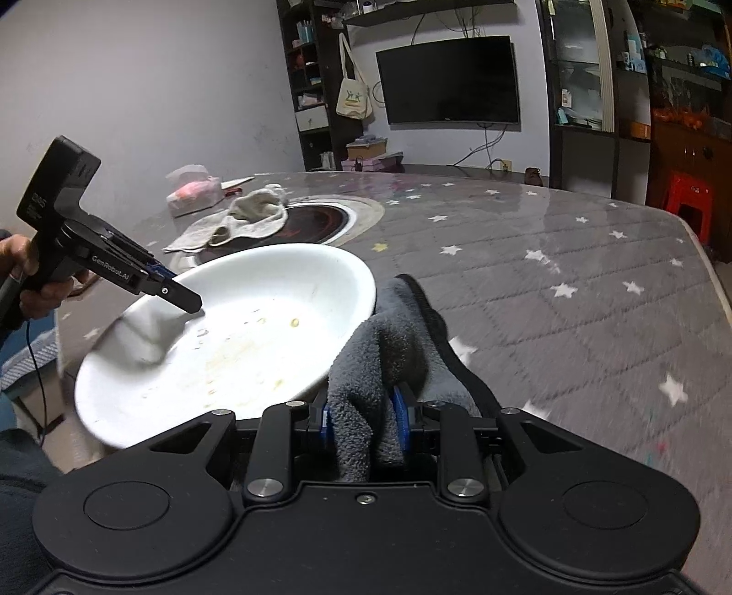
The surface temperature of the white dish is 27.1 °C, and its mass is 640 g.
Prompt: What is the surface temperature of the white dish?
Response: The surface temperature of the white dish is 27.1 °C.

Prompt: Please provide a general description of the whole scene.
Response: The photo shows an indoor room with a table covered in a grey, star-patterned covering, on which a large white dish is tilted up by a second, hand-held gripper at the left. A grey cloth is in front of the dish, and another cloth lies near a dark circular area of the table. In the background, a black television is mounted on the wall between shelves and cabinets, with a red stool at the right.

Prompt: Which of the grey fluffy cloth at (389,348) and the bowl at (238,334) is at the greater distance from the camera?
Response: the bowl

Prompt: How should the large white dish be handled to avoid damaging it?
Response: Grip the rim firmly and keep it steady

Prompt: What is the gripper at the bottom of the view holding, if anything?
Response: A grey fluffy cloth

